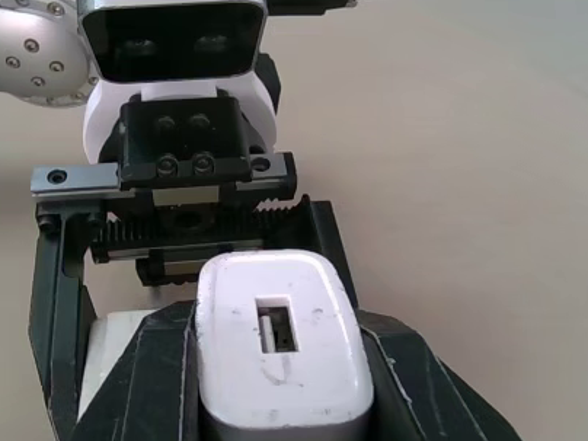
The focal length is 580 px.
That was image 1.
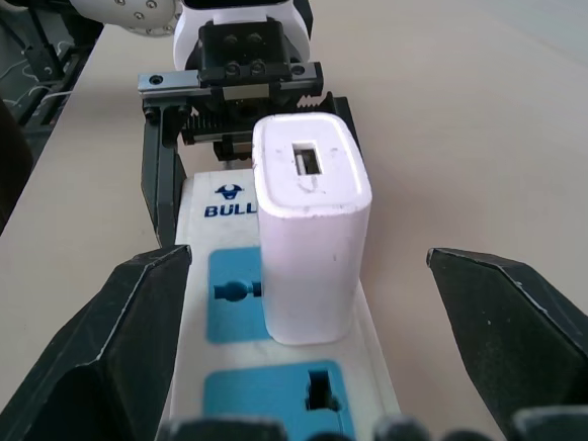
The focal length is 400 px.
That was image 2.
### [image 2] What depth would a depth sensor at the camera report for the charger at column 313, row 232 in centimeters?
8.7 cm.

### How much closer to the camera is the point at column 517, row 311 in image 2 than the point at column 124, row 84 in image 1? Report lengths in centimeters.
8.3 cm.

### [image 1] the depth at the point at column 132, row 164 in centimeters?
15.2 cm.

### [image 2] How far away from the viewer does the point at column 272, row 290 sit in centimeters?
9.9 cm.

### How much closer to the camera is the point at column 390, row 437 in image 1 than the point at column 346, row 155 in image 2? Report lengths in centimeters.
3.2 cm.

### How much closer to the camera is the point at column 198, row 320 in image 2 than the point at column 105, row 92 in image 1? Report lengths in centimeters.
6.2 cm.

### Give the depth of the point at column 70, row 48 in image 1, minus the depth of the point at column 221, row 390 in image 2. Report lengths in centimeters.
12.4 cm.

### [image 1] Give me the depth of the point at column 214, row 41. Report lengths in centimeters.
13.7 cm.

